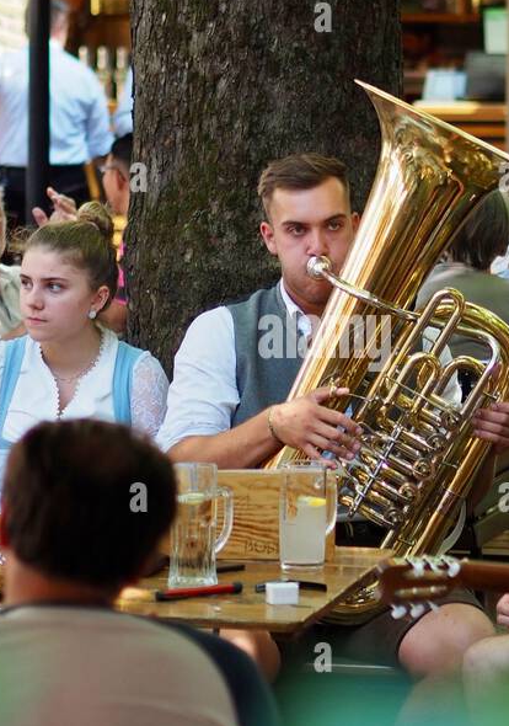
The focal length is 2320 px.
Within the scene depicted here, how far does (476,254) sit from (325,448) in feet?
5.06

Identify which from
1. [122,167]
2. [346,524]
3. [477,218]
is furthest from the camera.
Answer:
[122,167]

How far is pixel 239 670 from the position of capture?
233 cm

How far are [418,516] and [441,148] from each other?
2.29 feet

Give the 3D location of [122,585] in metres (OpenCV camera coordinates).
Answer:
(-0.14, 0.23, 2.39)

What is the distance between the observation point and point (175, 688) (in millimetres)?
2169

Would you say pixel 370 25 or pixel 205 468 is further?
pixel 370 25

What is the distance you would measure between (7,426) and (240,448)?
603 mm

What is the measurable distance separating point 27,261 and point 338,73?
1137 millimetres

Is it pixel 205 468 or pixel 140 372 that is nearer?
pixel 205 468

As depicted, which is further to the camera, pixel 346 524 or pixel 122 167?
pixel 122 167

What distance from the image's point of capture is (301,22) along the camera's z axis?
215 inches

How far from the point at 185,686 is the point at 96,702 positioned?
0.60 m

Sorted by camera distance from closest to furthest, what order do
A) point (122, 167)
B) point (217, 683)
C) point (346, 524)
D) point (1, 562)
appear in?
point (217, 683), point (1, 562), point (346, 524), point (122, 167)

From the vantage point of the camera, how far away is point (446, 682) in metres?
4.09

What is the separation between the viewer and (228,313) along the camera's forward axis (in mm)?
4818

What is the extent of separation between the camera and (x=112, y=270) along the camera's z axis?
4850 mm

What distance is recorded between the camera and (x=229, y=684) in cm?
228

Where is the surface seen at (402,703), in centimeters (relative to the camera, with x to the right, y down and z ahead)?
(10, 22, 150)

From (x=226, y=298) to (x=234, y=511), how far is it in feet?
5.09

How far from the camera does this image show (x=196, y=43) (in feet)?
18.2

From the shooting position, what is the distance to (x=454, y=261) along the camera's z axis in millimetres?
5547

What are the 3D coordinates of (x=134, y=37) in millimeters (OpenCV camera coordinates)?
(-296, -804, 5766)
